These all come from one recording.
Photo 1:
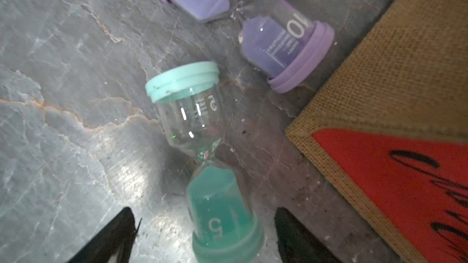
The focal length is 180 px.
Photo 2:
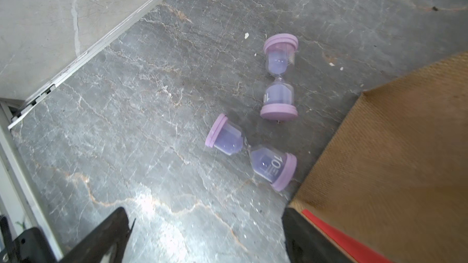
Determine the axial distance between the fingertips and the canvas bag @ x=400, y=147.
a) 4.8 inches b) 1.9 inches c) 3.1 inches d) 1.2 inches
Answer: c
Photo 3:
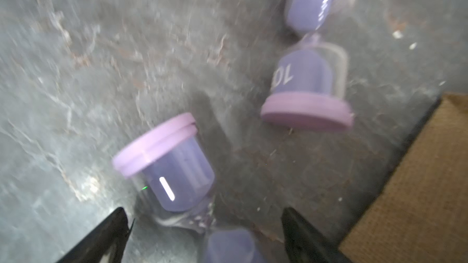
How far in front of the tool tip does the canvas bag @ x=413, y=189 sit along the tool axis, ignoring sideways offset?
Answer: 0.5 inches
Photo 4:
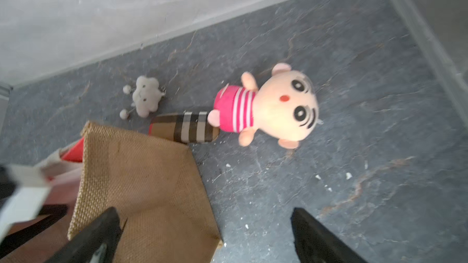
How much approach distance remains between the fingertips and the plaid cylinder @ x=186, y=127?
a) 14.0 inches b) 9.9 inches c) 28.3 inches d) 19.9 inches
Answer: b
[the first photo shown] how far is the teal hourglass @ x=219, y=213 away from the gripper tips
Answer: 0.2 inches
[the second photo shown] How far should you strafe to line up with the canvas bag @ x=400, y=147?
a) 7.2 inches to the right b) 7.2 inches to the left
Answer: a
